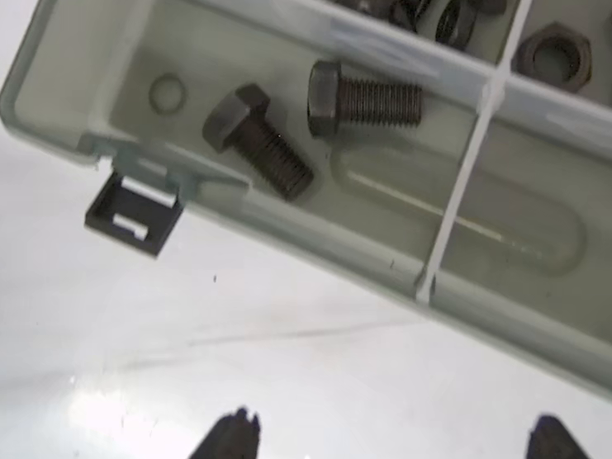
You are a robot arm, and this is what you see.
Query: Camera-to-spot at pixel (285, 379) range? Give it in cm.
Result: 22.2cm
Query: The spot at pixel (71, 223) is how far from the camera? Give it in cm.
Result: 24.2cm
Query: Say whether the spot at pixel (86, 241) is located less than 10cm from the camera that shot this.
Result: no
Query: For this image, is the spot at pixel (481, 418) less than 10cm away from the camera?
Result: no
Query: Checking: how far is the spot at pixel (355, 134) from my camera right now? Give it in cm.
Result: 20.9cm
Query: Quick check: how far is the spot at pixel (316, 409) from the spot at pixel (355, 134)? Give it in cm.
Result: 9.6cm
